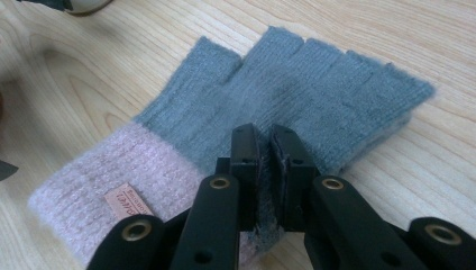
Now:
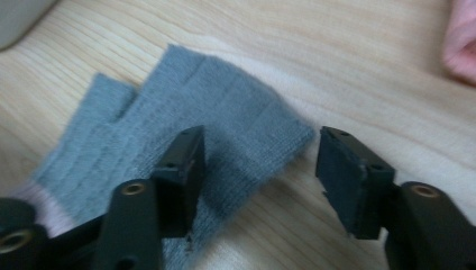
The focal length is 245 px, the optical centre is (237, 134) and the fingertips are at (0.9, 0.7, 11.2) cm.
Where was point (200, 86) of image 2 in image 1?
[305, 61]
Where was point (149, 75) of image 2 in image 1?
[252, 49]
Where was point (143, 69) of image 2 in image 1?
[231, 44]
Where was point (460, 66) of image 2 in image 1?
out of view
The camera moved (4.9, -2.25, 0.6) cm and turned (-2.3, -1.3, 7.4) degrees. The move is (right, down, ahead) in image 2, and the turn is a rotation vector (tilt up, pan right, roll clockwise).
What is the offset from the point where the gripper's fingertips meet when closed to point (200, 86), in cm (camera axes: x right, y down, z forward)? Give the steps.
Match in image 1: (305, 61)
Lens distortion: small
With the camera's turn undone = (305, 61) rotated by (2.3, 1.3, -7.4) degrees = (301, 41)
Disparity in x = 301 − 200 = 101 px
Pixels from centre = 301 − 237 = 64 px
Depth = (focal length × move right − pixels from centre × move ahead) ÷ disparity = (245 × 4.9 − 64 × 0.6) ÷ 101 = (1200.5 − 38.4) ÷ 101 = 1162.1 ÷ 101 = 11.5 cm
Right of the camera = (x − centre x) × depth ÷ focal length = (200 − 237) × 11.5 ÷ 245 = -1.7 cm
Down from the camera = (y − centre y) × depth ÷ focal length = (86 − 134) × 11.5 ÷ 245 = -2.3 cm
From the fingertips = (right, down, depth) − fingertips = (-1.7, -2.3, 11.5) − (0.9, 0.7, 11.2) = (-2.6, -3.0, 0.3) cm
Would the fingertips close on that exact spot? no
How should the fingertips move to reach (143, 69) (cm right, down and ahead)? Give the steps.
Match in image 1: (231, 44)
Lens distortion: small
With the camera's turn undone = (231, 44) rotated by (2.3, 1.3, -7.4) degrees = (224, 34)
Disparity in x = 224 − 143 = 81 px
Pixels from centre = 224 − 237 = -13 px
Depth = (focal length × move right − pixels from centre × move ahead) ÷ disparity = (245 × 4.9 − (-13) × 0.6) ÷ 81 = (1200.5 − (-7.8)) ÷ 81 = 1208.3 ÷ 81 = 14.9 cm
Right of the camera = (x − centre x) × depth ÷ focal length = (143 − 237) × 14.9 ÷ 245 = -5.7 cm
Down from the camera = (y − centre y) × depth ÷ focal length = (69 − 134) × 14.9 ÷ 245 = -4.0 cm
From the fingertips = (right, down, depth) − fingertips = (-5.7, -4.0, 14.9) − (0.9, 0.7, 11.2) = (-6.6, -4.7, 3.7) cm
Would the fingertips close on that exact spot? no
